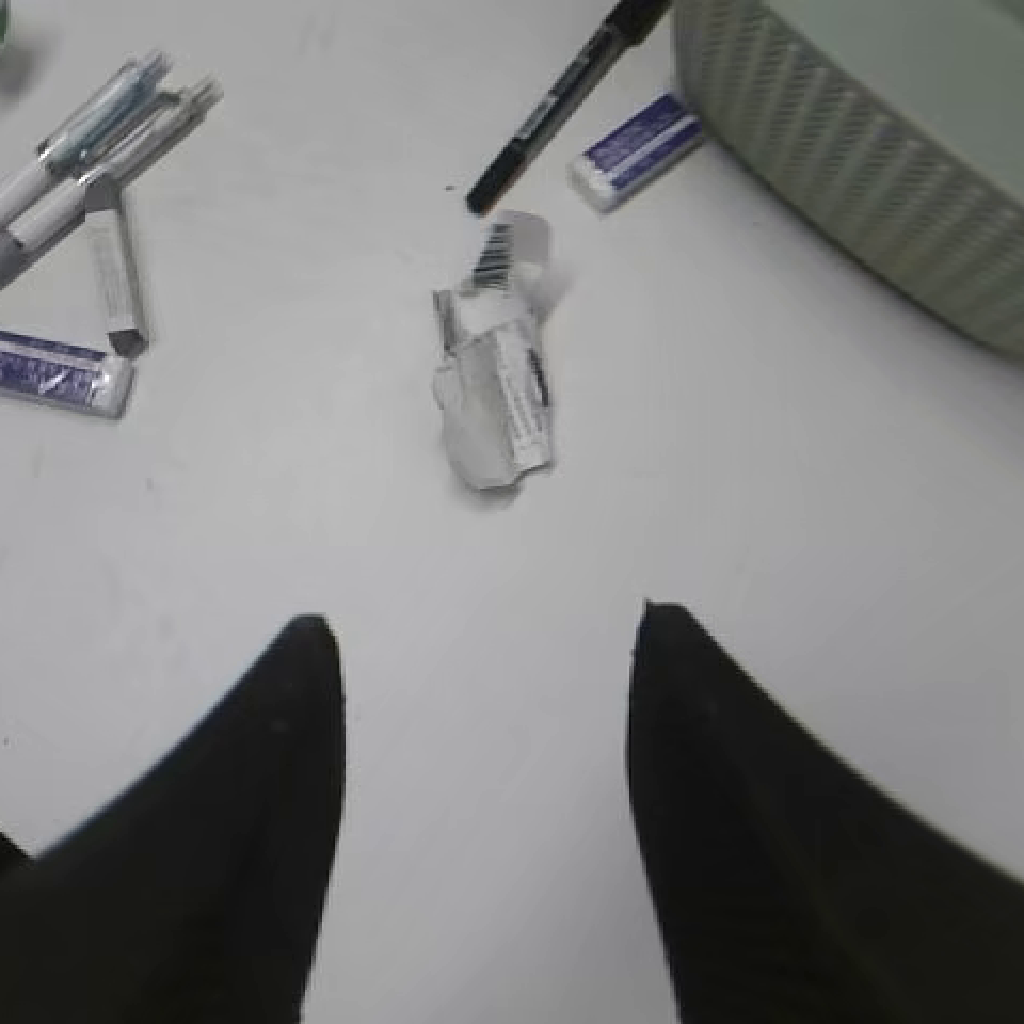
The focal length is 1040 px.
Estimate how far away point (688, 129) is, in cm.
38.1
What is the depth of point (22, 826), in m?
0.325
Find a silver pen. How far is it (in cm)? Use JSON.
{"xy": [58, 214], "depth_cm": 36.8}
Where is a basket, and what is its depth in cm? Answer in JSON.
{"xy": [884, 118], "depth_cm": 30.0}
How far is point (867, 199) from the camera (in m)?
0.337
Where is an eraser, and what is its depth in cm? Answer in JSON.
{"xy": [641, 150], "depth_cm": 37.8}
